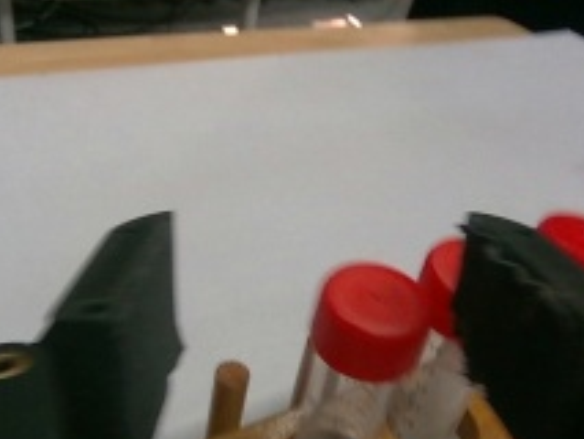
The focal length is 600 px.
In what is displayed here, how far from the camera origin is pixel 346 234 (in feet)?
1.11

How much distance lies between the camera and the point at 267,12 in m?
2.34

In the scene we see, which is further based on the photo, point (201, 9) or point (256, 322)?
point (201, 9)

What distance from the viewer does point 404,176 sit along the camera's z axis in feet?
1.31

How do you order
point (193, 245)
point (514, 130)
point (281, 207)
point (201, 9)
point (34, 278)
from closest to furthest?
point (34, 278) < point (193, 245) < point (281, 207) < point (514, 130) < point (201, 9)

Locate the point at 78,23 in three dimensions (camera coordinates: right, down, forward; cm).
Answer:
(-71.3, -65.1, 196.7)

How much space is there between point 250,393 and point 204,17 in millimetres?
2137

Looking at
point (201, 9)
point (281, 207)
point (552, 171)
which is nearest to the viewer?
point (281, 207)

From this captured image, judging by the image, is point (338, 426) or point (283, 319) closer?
point (338, 426)

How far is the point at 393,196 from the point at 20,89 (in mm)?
259

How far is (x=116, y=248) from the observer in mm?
85

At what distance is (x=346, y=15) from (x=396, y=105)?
2118mm

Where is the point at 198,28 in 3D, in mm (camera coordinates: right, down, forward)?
(-331, -671, 2111)

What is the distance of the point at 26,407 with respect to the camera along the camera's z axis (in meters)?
0.06

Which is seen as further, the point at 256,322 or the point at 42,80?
the point at 42,80

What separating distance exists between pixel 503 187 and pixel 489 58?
24.4 cm

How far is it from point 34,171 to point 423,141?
0.27m

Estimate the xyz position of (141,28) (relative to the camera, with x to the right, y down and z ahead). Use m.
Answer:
(-0.515, -0.647, 2.024)

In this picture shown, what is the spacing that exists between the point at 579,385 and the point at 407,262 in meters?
0.26

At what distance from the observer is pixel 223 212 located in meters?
0.33

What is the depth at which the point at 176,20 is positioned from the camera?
213.5 cm

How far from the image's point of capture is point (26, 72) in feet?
1.47

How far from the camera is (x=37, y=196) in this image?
0.31 metres
